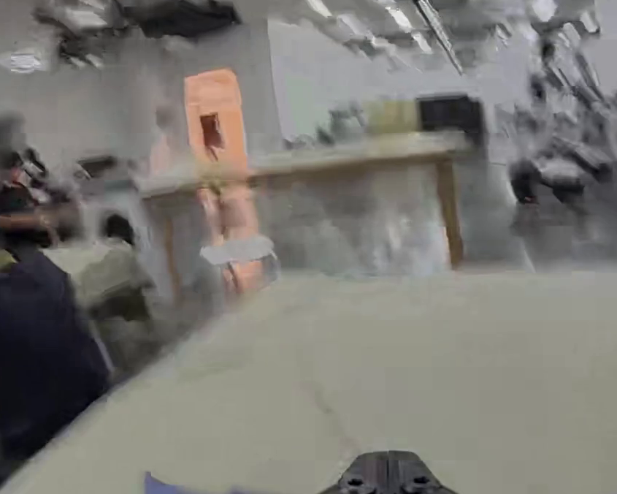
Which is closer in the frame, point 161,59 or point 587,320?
point 587,320

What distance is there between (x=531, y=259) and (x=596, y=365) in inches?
75.38

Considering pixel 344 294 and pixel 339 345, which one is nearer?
pixel 339 345

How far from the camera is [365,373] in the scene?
0.650 m

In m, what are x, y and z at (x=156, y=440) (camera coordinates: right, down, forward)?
(-0.244, 0.288, 0.573)

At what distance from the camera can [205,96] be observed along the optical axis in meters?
7.375

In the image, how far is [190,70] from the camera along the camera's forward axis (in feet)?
23.931

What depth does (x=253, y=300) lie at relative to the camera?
1077mm

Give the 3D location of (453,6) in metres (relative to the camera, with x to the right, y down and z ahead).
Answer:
(2.681, -4.912, 7.116)

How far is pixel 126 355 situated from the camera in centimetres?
185.8

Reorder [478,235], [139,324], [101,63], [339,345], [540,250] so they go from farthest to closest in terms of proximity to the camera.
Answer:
[101,63] → [478,235] → [540,250] → [139,324] → [339,345]

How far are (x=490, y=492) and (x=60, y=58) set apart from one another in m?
8.149

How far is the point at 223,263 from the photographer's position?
1597 millimetres

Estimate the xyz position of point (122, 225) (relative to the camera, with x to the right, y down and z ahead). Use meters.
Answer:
(-1.153, -0.142, 2.429)

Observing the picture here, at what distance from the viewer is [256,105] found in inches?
276.37

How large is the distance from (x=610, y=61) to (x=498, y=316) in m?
5.671

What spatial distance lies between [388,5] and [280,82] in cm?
275.6

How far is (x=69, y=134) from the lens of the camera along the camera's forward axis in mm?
6274

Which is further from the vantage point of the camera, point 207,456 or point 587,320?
point 587,320

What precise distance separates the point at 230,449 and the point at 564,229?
2824 mm

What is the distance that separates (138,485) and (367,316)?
0.558 meters

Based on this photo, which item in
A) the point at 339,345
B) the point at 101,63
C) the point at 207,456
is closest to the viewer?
the point at 207,456

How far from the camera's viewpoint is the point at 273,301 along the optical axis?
3.437 ft
